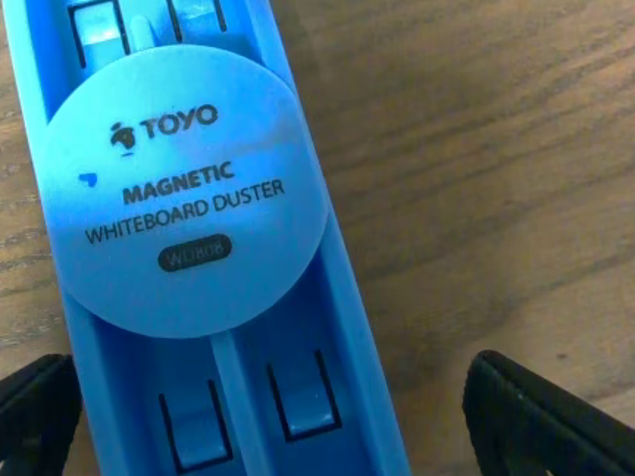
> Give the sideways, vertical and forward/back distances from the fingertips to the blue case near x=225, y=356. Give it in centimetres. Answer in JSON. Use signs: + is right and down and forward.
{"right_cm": -0.7, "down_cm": -1.3, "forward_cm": -0.6}
